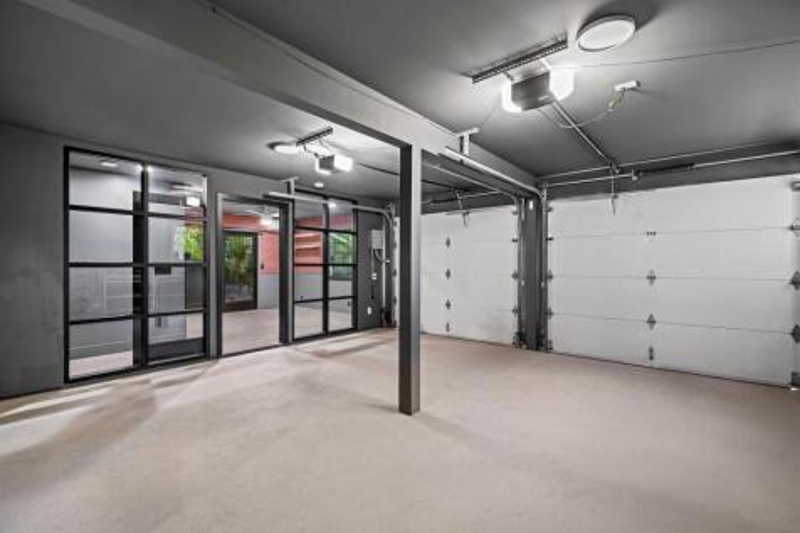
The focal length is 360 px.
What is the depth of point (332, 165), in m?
3.64
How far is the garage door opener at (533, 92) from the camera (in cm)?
233.9
